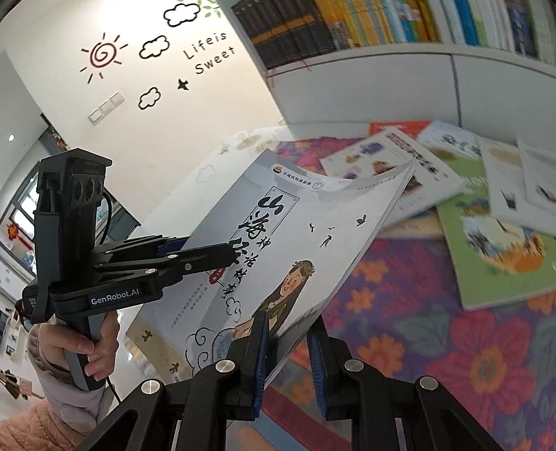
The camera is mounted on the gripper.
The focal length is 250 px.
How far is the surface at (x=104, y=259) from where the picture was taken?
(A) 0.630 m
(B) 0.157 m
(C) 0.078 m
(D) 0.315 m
(B) 0.157 m
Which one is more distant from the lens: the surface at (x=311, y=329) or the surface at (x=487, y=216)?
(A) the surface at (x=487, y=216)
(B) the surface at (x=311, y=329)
(A) the surface at (x=487, y=216)
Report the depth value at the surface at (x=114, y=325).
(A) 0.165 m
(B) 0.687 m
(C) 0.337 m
(A) 0.165 m
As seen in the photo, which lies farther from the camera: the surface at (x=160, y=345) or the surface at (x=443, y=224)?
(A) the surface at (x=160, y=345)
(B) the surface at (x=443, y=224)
(B) the surface at (x=443, y=224)
